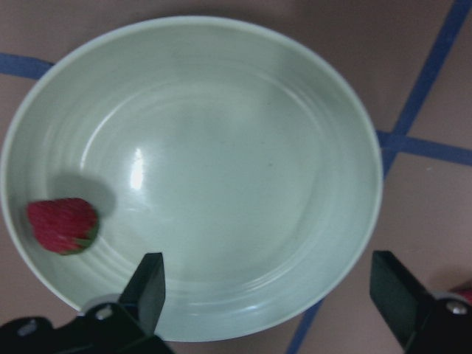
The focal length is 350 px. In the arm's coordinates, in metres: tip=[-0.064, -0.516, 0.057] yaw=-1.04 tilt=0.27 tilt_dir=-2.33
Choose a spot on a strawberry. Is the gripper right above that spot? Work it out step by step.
Strawberry: pixel (64, 224)
Where the gripper would land: (255, 200)
Error right in the image ~ -0.106 m
Error up in the image ~ 0.002 m
Image right, in the arm's axes = (cos(yaw), sin(yaw)) = (cos(-1.04), sin(-1.04)) = (0.506, -0.862)
Image up, in the arm's axes = (-sin(yaw), cos(yaw)) = (0.862, 0.506)
Move = error right * image right + error up * image up = -0.106 * (0.506, -0.862) + 0.002 * (0.862, 0.506) = (-0.052, 0.092) m
Goal = tip + move = (-0.064, -0.516) + (-0.052, 0.092) = (-0.116, -0.424) m
Distance to move = sqrt((-0.052)**2 + 0.092**2) = 0.106 m
Lined up (within 0.02 m)? 0.106 >= 0.02, so no
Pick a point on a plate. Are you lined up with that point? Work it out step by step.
Plate: pixel (220, 147)
Where the gripper would land: (255, 200)
Error right in the image ~ -0.020 m
Error up in the image ~ 0.035 m
Image right, in the arm's axes = (cos(yaw), sin(yaw)) = (cos(-1.04), sin(-1.04)) = (0.506, -0.862)
Image up, in the arm's axes = (-sin(yaw), cos(yaw)) = (0.862, 0.506)
Move = error right * image right + error up * image up = -0.020 * (0.506, -0.862) + 0.035 * (0.862, 0.506) = (0.020, 0.035) m
Goal = tip + move = (-0.064, -0.516) + (0.020, 0.035) = (-0.044, -0.481) m
Distance to move = sqrt(0.020**2 + 0.035**2) = 0.040 m
Lined up (within 0.02 m)? 0.040 >= 0.02, so no
